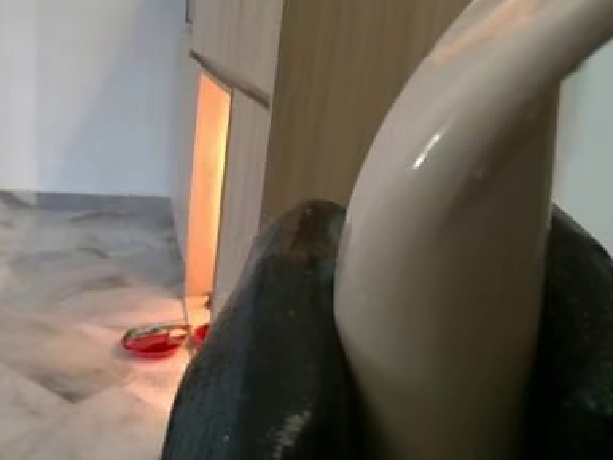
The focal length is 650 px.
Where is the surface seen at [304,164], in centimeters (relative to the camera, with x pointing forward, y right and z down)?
(92.5, -0.2, -9.4)

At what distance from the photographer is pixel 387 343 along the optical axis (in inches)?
2.42

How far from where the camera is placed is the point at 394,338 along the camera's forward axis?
0.200 feet

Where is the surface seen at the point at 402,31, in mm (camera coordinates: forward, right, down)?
(887, 133, -276)

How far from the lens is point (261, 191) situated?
0.936 metres

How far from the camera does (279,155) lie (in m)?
0.914

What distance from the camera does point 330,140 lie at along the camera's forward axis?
0.920 m

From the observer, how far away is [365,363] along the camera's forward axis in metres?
0.063

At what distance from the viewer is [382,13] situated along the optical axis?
0.874 metres

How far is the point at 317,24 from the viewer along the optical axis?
862 millimetres

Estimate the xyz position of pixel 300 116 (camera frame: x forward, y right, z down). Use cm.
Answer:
(90.0, -0.8, -15.8)

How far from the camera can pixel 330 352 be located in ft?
0.204

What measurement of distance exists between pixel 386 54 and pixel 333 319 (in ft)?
2.863
